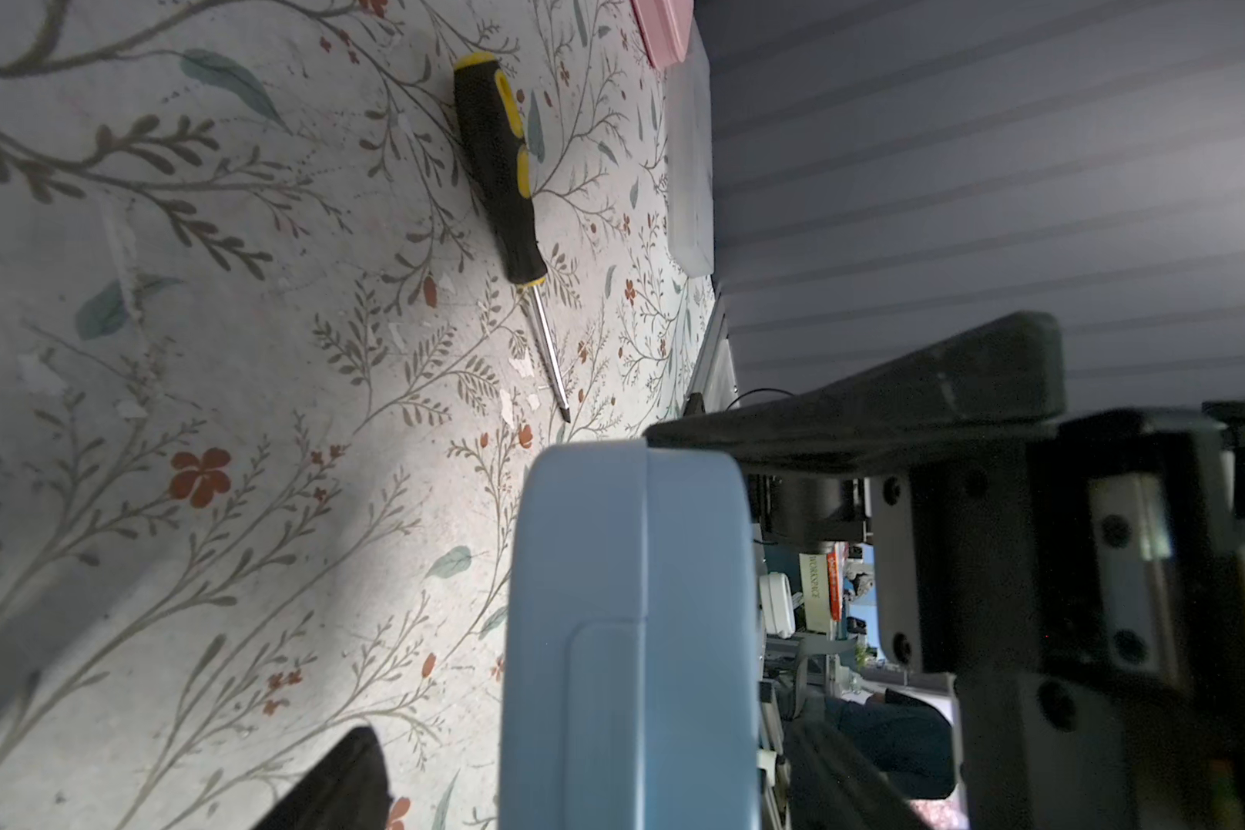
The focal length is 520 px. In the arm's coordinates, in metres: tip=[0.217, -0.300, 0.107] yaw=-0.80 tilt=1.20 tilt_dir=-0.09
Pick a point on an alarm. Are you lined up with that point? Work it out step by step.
Alarm: at (628, 677)
Where the gripper would land if lowered straight down: (271, 695)
Offset right in the picture ≈ -0.021 m (as if seen from straight overhead; perspective puts the point's pixel right of the landing spot)
Offset up in the picture ≈ 0.017 m
Picture right, in the arm's axes = (cos(yaw), sin(yaw)) = (cos(-0.80), sin(-0.80)) = (0.697, -0.717)
Picture up, in the arm's axes = (-sin(yaw), cos(yaw)) = (0.717, 0.697)
Move = offset right × picture right + offset up × picture up = -0.021 × (0.697, -0.717) + 0.017 × (0.717, 0.697) = (-0.002, 0.027) m
Target = tip + move = (0.217, -0.300) + (-0.002, 0.027) = (0.215, -0.273) m
Length of the move = √((-0.002)² + 0.027²) = 0.027 m
Lined up (within 0.02 m)? 0.027 ≥ 0.02, so no
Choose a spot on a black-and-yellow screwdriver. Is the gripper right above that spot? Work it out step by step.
Black-and-yellow screwdriver: at (501, 171)
Where the gripper would land if lowered straight down: (271, 695)
Offset right in the picture ≈ 0.059 m
Offset up in the picture ≈ 0.177 m
Picture right, in the arm's axes = (cos(yaw), sin(yaw)) = (cos(-0.80), sin(-0.80)) = (0.697, -0.717)
Picture up, in the arm's axes = (-sin(yaw), cos(yaw)) = (0.717, 0.697)
Move = offset right × picture right + offset up × picture up = 0.059 × (0.697, -0.717) + 0.177 × (0.717, 0.697) = (0.168, 0.081) m
Target = tip + move = (0.217, -0.300) + (0.168, 0.081) = (0.385, -0.219) m
Length of the move = √(0.168² + 0.081²) = 0.187 m
Lined up (within 0.02 m)? 0.187 ≥ 0.02, so no
